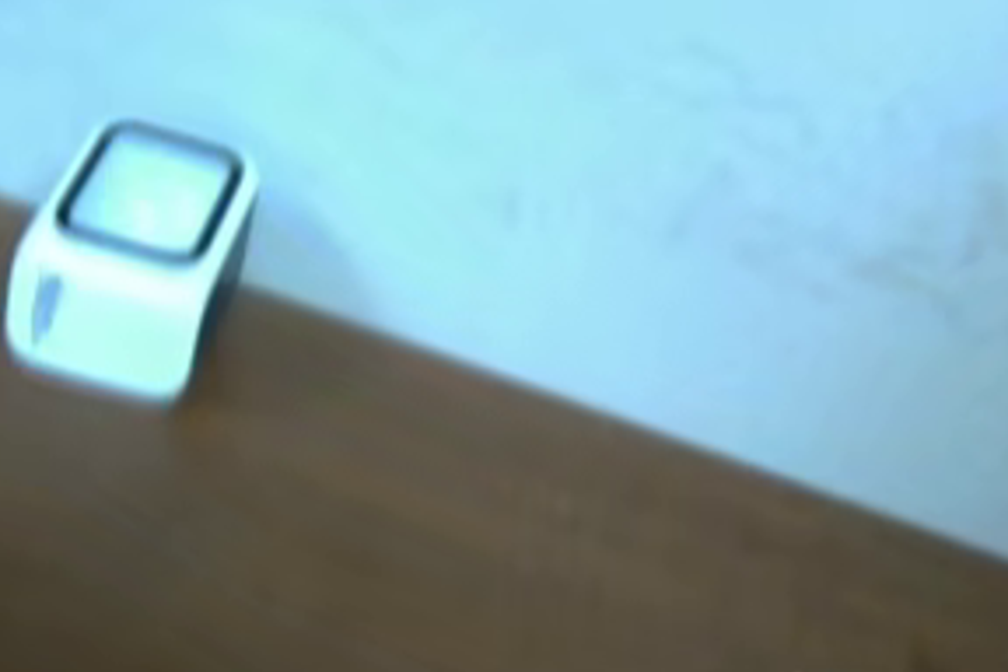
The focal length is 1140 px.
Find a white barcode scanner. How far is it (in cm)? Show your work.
Location: (134, 239)
Opposite edges: (92, 383), (166, 131)
Size in the image = sqrt((166 - 92)^2 + (383 - 131)^2) = 263 px
True size ≈ 13.6 cm
Depth = focal length * true size / size in the image = 1140 * 13.6 / 263 = 59.0 cm
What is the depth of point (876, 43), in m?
0.523
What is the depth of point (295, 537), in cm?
50.5
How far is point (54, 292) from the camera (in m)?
0.525
